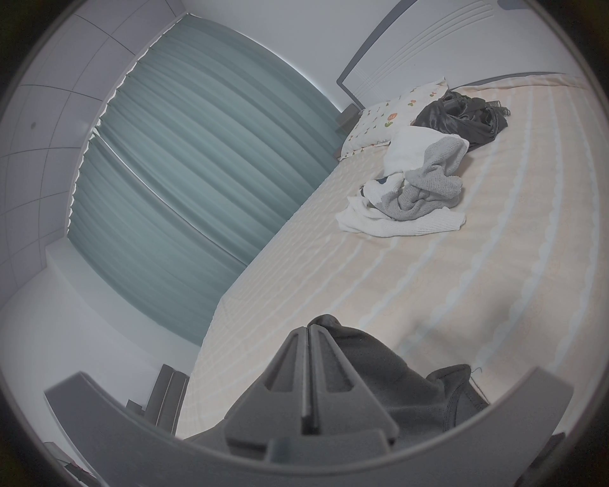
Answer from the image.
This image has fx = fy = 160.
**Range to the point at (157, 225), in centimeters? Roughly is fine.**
Roughly 130 cm.

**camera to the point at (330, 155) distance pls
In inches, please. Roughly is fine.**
About 57 in.

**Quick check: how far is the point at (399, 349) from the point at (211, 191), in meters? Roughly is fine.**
~1.63 m

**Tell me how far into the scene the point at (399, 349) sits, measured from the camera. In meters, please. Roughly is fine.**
Looks like 0.17 m.

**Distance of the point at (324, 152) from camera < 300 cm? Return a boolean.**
true

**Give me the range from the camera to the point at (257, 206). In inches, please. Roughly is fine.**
Its depth is about 58 in.

